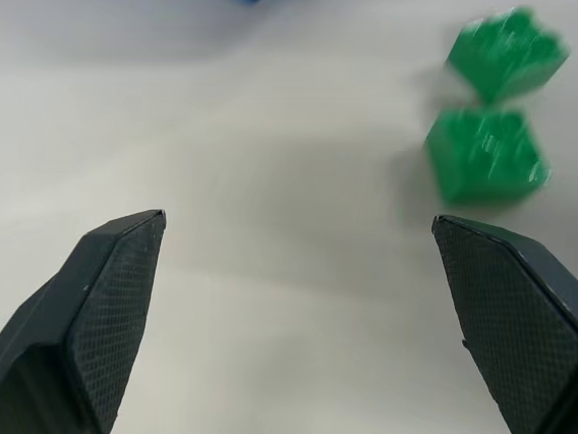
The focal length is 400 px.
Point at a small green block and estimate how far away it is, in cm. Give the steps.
Position in the image: (503, 52)
Edges: (477, 21), (538, 86)
Span in pixels = √((538 - 477)² + (86 - 21)²) = 89 px
Real span ≈ 3.9 cm
Distance = focal length × real span / span in pixels = 400 × 3.9 / 89 = 17.5 cm
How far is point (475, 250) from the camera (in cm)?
8.2
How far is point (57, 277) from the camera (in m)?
0.065
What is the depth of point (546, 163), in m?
0.155
